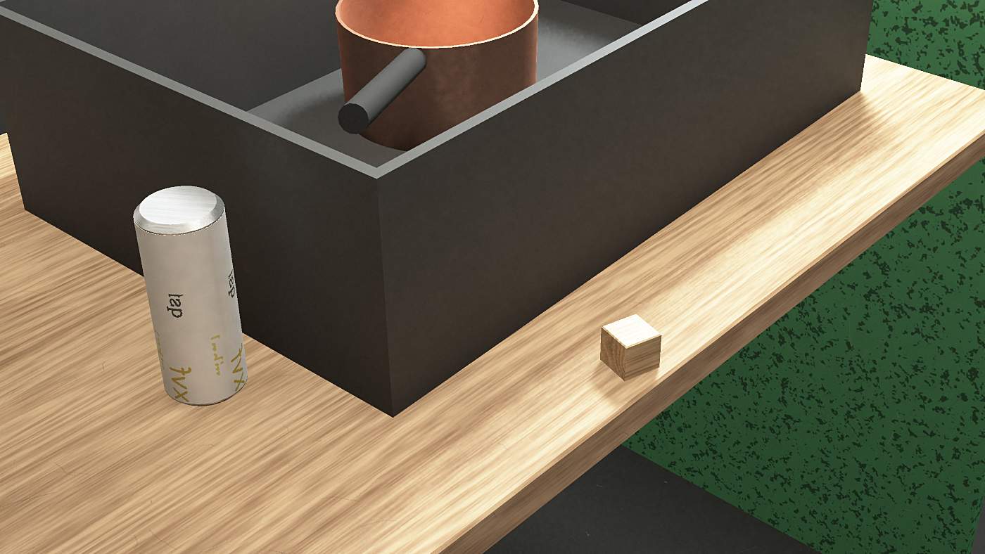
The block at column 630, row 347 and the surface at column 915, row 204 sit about 361 mm from each other.
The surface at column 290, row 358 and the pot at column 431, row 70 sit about 299 mm from each other.
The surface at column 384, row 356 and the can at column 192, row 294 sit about 120 mm from each other.
